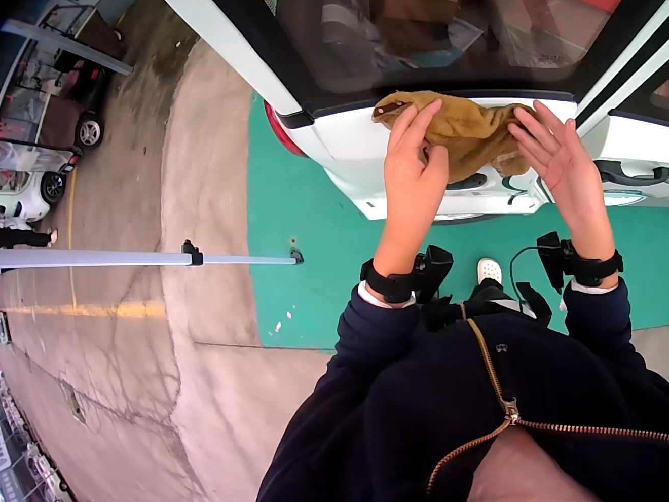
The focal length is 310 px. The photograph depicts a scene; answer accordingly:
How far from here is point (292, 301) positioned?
5.326ft

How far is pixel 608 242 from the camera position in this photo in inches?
9.58

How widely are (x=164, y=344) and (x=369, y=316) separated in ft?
7.405

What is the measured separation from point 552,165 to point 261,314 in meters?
1.598

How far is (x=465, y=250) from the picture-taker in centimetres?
126.2

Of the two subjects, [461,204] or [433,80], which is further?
[461,204]

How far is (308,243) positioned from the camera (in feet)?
5.127

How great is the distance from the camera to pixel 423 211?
29.5 centimetres

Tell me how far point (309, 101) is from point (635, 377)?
1.490 ft

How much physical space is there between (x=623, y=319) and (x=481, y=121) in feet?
0.970

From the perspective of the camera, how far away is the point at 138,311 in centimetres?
215.4

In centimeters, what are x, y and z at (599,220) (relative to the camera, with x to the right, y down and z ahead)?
(27.0, -4.0, 23.7)

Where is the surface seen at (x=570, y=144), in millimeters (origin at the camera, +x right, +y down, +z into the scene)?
(237, -121, 243)

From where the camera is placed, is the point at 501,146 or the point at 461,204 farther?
the point at 461,204

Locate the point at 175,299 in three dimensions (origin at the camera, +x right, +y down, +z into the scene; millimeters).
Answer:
(-1148, 306, 1990)

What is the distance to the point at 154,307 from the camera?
206.7cm

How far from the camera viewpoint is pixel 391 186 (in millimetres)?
304

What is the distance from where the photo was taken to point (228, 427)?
1807 millimetres

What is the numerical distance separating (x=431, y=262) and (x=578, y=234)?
0.579 ft

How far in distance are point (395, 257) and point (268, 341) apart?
1498 mm
